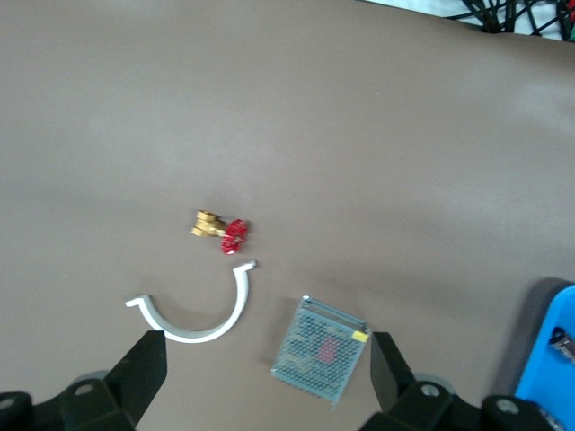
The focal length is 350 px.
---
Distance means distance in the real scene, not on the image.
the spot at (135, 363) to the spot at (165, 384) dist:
49cm
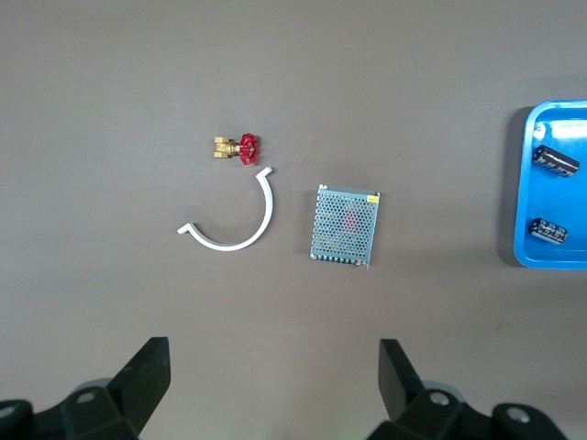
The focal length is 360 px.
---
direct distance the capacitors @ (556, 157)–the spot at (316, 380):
56cm
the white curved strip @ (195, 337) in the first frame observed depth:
51cm
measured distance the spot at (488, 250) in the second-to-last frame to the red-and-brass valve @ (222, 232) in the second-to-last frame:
38cm
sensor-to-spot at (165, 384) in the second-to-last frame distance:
54cm
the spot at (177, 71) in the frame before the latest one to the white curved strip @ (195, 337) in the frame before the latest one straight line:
39cm
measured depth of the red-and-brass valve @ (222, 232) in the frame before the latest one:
49cm
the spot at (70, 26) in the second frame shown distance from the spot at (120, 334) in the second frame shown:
56cm
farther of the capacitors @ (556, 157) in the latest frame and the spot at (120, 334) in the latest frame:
The spot at (120, 334) in the latest frame
